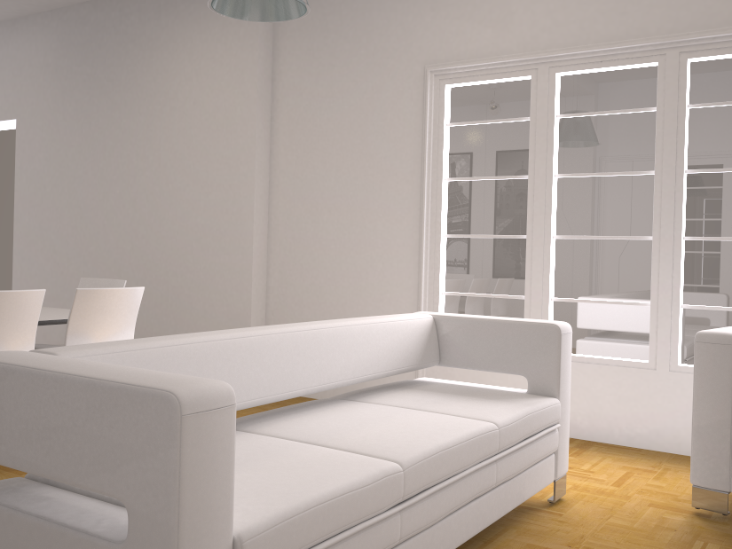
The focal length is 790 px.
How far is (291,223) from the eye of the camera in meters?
6.33

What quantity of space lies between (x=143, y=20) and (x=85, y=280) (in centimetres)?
271

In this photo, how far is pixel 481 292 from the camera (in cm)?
553

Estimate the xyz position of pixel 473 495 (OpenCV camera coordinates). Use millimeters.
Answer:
(385, 795, 2863)

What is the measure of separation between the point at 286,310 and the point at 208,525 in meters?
4.71

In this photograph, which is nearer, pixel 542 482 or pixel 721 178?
pixel 542 482

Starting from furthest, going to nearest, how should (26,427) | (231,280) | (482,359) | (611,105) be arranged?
(231,280), (611,105), (482,359), (26,427)

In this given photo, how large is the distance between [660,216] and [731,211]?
0.39m

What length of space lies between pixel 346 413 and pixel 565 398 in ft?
4.05

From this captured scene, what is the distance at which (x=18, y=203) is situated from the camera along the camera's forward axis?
795 cm

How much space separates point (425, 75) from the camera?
5.67m

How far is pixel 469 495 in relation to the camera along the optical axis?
9.30 ft

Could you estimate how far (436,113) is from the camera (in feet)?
18.5

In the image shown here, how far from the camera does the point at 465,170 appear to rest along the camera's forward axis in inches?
220

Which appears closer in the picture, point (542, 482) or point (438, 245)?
point (542, 482)

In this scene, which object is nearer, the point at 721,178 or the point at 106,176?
the point at 721,178

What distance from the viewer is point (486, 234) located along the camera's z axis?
5504 mm

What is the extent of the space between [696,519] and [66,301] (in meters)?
5.96

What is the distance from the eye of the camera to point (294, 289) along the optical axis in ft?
20.7

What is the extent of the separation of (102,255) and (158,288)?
0.80m

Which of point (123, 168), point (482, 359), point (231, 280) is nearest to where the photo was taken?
point (482, 359)

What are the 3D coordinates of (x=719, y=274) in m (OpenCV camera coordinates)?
(2.08, 0.00, 4.73)

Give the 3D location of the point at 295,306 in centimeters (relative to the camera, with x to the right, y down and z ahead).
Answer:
(-57, 26, 632)
